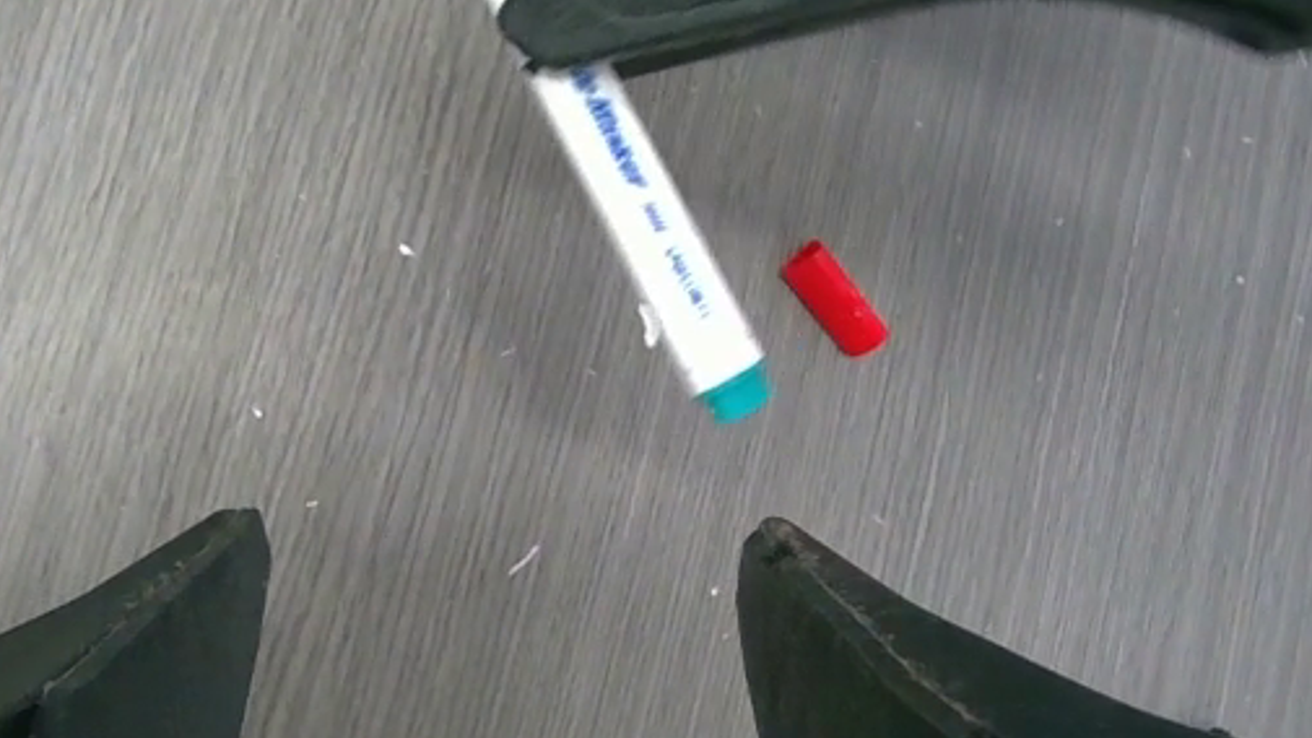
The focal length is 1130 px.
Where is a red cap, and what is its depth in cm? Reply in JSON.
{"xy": [830, 294], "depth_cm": 28.2}
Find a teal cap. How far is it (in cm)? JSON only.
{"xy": [736, 398], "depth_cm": 17.8}
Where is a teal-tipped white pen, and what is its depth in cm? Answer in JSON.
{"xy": [707, 339], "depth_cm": 17.6}
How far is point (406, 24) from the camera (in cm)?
25.7
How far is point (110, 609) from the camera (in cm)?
10.9
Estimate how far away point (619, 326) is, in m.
0.27
